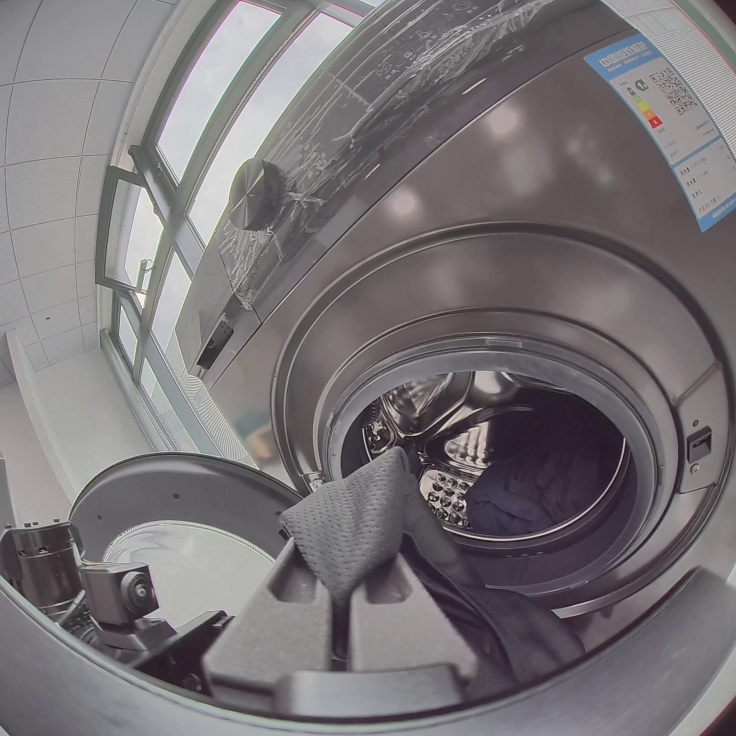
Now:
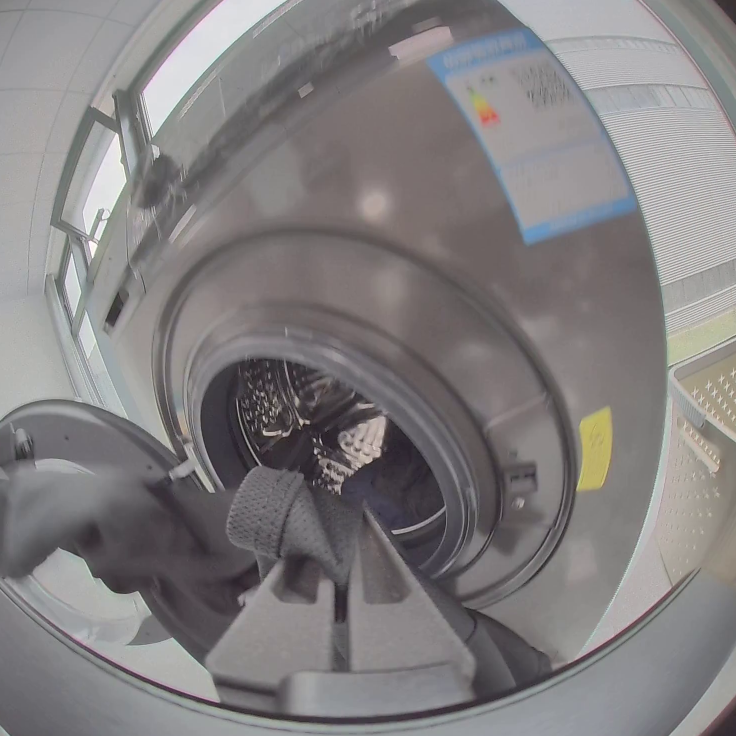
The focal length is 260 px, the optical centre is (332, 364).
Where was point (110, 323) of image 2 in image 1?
[203, 365]
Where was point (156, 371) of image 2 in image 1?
[275, 408]
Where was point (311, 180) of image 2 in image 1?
[504, 172]
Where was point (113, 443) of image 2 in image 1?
[234, 492]
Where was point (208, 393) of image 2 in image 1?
[354, 422]
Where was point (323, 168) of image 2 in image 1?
[515, 160]
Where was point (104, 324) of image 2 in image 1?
[195, 367]
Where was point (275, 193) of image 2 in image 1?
[458, 188]
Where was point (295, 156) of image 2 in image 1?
[476, 146]
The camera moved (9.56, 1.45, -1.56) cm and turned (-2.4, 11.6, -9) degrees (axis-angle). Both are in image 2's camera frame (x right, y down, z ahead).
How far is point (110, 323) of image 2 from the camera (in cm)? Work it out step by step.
In image 1: (203, 365)
Lens distortion: too large to triangulate
Depth by eye ~ 31.9 cm
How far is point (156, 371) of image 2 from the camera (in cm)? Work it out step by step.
In image 1: (275, 408)
Lens distortion: too large to triangulate
Depth by eye ~ 29.7 cm
